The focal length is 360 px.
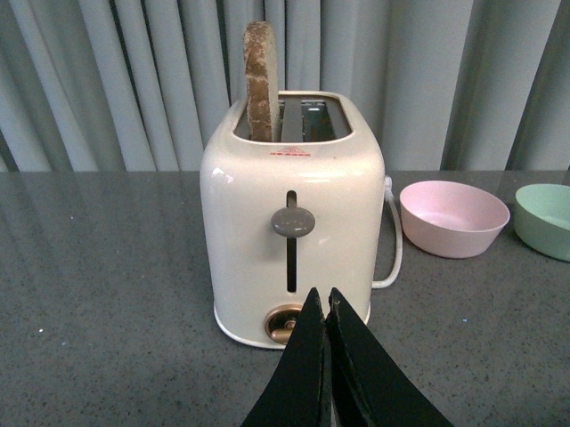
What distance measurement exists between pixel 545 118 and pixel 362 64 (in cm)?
30.5

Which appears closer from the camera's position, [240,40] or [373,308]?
[373,308]

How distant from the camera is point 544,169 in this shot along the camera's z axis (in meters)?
0.599

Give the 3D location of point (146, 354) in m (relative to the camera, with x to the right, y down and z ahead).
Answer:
(-0.112, 0.110, 0.285)

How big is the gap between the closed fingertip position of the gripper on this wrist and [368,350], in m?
0.032

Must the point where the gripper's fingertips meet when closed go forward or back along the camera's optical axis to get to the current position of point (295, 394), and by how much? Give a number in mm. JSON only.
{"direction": "back", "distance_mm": 40}

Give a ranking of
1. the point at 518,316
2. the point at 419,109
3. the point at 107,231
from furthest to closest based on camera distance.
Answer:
the point at 419,109
the point at 107,231
the point at 518,316

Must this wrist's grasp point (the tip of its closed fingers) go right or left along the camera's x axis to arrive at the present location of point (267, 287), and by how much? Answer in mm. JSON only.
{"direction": "left", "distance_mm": 22}

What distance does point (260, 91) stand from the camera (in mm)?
263

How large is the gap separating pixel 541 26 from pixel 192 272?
1.780 ft

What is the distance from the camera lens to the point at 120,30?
0.497 meters

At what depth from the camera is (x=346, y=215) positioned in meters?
0.220

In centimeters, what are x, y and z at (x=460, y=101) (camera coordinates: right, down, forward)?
(28.2, -18.7, 56.5)

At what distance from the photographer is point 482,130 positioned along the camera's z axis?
56.4 cm

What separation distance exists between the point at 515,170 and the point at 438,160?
149 millimetres

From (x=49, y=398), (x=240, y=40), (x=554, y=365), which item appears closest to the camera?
(x=49, y=398)

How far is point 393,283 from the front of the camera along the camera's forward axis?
35.5 centimetres

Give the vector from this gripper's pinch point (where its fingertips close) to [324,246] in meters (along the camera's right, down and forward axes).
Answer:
(0.015, 0.000, 0.126)

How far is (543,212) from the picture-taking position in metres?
0.449

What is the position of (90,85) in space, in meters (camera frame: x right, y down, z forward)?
(-0.302, -0.207, 0.548)

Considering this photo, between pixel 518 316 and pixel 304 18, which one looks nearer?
pixel 518 316

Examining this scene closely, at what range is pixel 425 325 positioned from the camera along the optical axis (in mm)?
310

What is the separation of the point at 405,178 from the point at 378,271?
0.841ft

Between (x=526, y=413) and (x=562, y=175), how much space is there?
493mm

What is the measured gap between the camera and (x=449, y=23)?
46.7 cm

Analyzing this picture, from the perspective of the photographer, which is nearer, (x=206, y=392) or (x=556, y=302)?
(x=206, y=392)

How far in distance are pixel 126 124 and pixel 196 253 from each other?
0.936 ft
